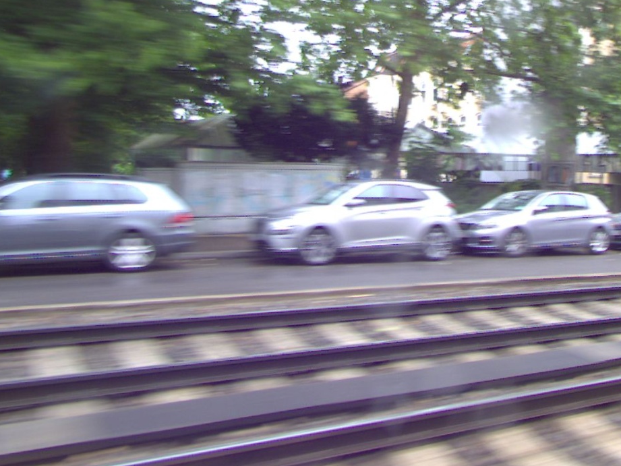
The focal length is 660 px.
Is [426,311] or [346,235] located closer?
[426,311]

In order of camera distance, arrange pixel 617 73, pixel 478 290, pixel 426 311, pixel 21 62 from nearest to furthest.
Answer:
pixel 426 311
pixel 478 290
pixel 21 62
pixel 617 73

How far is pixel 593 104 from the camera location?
18.5 metres

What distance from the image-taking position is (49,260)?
38.2 ft

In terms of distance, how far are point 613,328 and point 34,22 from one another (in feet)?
32.5

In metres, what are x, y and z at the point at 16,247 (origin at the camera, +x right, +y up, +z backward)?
(-4.18, -0.18, -10.05)

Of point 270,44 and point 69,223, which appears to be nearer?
point 69,223

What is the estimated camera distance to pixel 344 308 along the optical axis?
23.8 feet

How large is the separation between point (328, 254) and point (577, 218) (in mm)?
6076

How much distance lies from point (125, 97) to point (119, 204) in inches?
140

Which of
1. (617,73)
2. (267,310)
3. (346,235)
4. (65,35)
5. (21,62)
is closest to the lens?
(267,310)

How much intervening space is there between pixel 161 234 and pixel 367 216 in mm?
3745

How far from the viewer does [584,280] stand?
9476mm

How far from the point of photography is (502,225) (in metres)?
14.0

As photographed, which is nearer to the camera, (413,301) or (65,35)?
(413,301)

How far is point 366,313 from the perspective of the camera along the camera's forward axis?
23.7ft

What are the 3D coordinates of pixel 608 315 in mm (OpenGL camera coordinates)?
(3204, -855, -6893)

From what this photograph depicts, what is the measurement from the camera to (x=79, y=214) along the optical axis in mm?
10397

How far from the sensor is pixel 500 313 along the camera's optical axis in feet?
25.4

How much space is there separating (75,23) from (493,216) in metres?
8.76

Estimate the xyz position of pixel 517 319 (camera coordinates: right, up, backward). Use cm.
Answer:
(237, -96, -743)

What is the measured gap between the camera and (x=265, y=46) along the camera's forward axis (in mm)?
12803

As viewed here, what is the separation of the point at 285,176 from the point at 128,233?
19.8ft
